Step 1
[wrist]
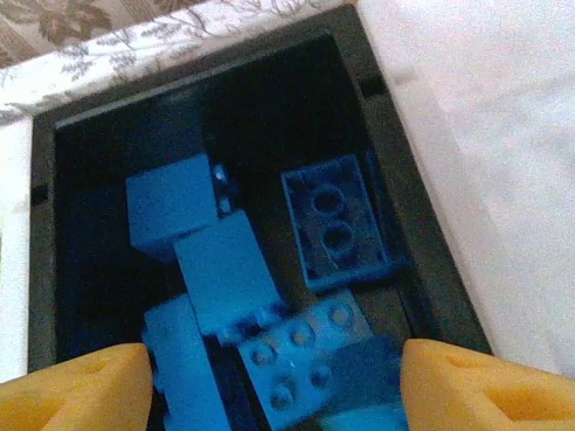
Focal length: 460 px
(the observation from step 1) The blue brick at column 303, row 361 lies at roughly 165 mm from the camera.
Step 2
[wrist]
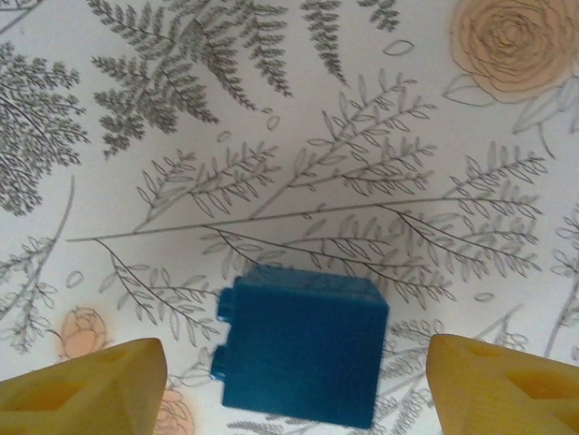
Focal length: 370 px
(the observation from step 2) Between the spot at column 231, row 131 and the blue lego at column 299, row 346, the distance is 71 mm.
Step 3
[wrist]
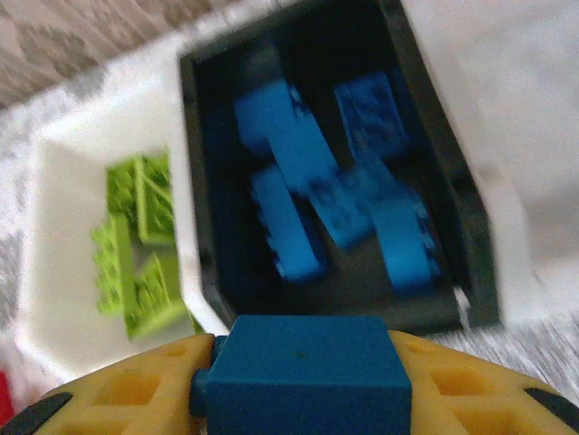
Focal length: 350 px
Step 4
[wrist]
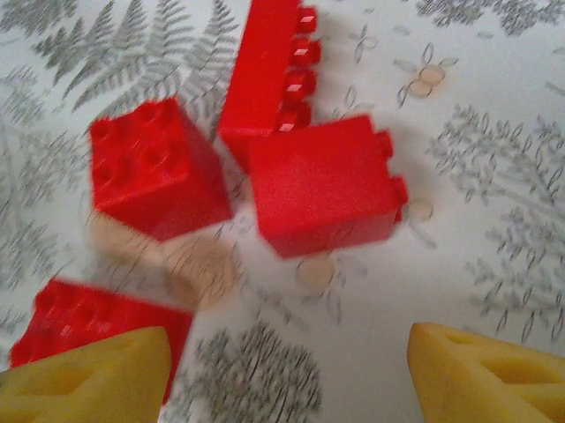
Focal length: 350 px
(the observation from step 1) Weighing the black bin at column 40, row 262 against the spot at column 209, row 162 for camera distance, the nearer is the black bin at column 40, row 262.
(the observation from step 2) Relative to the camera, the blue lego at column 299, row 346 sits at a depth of 89 mm.
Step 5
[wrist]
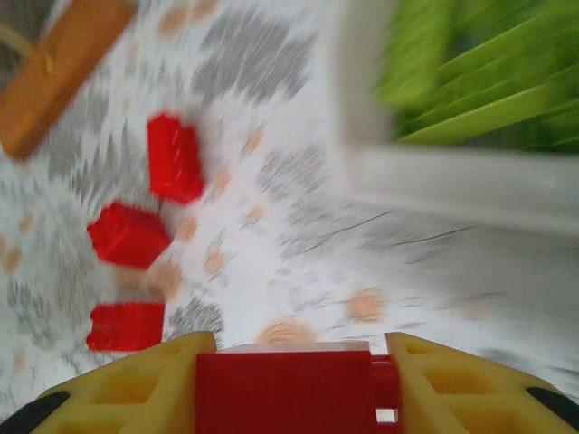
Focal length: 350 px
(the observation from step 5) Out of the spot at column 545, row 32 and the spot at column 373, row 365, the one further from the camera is the spot at column 545, row 32.
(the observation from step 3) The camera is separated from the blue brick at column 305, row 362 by 66 mm.
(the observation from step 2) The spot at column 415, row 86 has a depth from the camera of 115 mm.
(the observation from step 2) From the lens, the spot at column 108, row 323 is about 126 mm away.
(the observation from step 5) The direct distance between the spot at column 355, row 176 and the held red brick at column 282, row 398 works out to 108 mm.
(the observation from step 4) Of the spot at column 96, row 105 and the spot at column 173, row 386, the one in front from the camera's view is the spot at column 173, row 386.
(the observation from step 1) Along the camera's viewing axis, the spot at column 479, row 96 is 196 mm out.
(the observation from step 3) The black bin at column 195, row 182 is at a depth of 175 mm.
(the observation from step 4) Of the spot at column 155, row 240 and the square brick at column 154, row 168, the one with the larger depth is the spot at column 155, row 240.
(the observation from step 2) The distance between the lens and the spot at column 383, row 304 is 88 mm.
